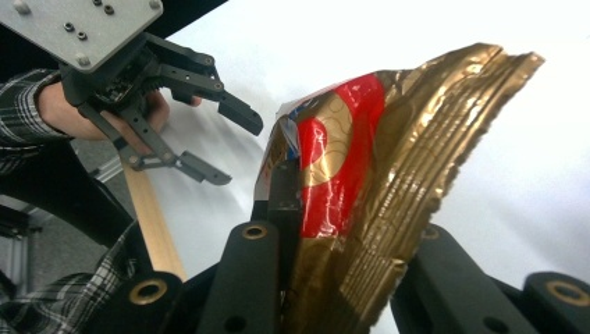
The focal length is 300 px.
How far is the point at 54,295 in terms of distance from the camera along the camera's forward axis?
31.5 centimetres

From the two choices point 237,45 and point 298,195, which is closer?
point 298,195

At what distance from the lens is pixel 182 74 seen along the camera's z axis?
23.2 cm

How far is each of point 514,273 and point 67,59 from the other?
0.947ft

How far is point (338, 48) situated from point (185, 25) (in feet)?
0.89

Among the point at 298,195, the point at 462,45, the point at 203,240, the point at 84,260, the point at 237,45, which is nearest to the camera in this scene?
the point at 298,195

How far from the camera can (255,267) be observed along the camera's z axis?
0.06 metres

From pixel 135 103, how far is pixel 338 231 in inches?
8.11

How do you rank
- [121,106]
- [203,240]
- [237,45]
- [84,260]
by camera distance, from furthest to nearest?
[84,260], [237,45], [203,240], [121,106]

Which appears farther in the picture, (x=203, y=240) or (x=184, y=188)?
(x=184, y=188)

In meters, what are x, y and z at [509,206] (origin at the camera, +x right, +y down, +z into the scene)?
(0.143, 0.027, 0.199)

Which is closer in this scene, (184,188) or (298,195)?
(298,195)

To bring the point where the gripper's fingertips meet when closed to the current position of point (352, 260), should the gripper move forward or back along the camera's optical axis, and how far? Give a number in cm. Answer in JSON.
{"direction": "back", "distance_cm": 4.7}

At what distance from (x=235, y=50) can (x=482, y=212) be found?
0.30 meters

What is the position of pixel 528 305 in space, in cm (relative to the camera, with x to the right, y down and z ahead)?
(4.8, 2.8, 6.1)

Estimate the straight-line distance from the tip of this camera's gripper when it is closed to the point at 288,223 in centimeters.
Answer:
3.5

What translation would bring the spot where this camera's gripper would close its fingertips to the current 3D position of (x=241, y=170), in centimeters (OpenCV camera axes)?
(-5.7, -0.3, 16.2)

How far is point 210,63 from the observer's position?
242 millimetres

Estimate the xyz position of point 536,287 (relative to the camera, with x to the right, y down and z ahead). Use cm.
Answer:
(4.9, 2.4, 6.1)

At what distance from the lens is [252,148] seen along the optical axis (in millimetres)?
284

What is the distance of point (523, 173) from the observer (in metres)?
0.21

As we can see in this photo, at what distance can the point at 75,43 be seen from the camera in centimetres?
17.0

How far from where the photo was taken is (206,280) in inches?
2.78

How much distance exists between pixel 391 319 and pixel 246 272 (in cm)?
16.1

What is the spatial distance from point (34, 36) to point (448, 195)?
0.888 ft

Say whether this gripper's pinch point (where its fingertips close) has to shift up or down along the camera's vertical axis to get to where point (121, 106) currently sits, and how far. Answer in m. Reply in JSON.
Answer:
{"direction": "up", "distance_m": 0.050}

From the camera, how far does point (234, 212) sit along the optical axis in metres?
0.26
